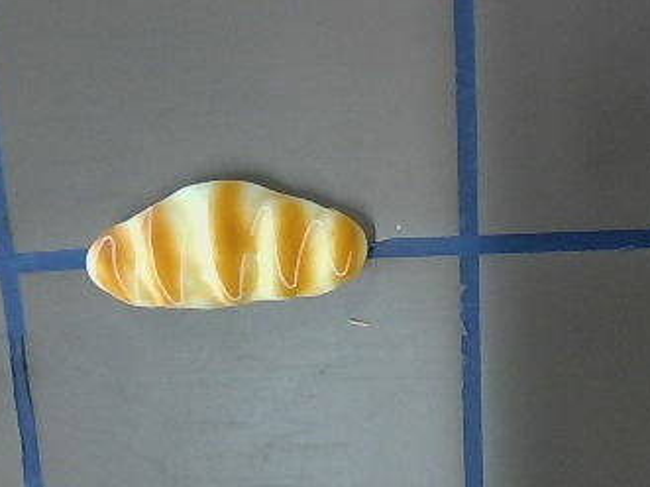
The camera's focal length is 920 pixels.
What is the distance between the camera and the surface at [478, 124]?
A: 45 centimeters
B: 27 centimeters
A: 45 centimeters
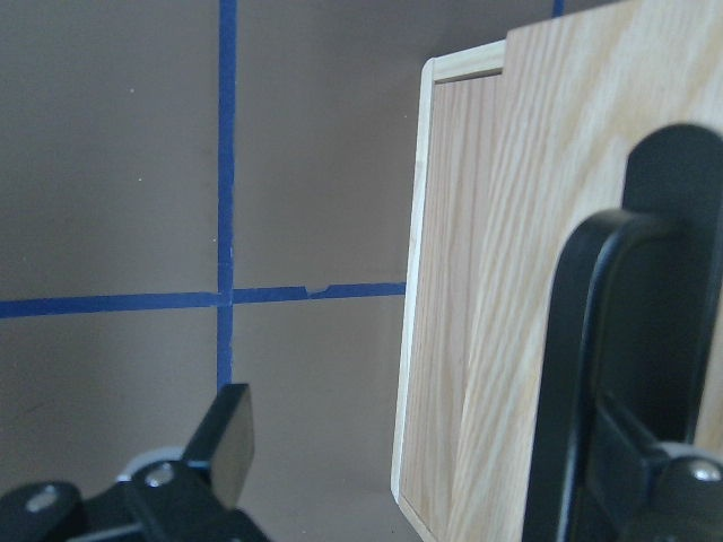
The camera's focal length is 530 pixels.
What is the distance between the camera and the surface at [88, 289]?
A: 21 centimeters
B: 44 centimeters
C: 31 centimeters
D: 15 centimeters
C: 31 centimeters
